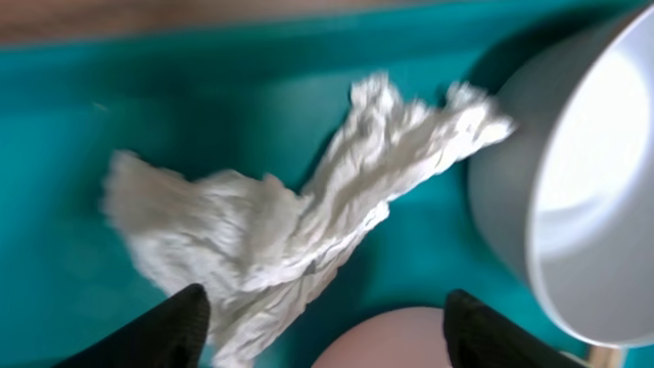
Scanning this image right to left, as in Arabic, would you reach the teal tray at (219, 98) after or before the centre?
After.

Of the right or left border of the picture, which does the white napkin at (223, 231) sit nearer to?
Left.

To move the white napkin at (223, 231) toward the middle of the image, do I slide it right or left?
Right.

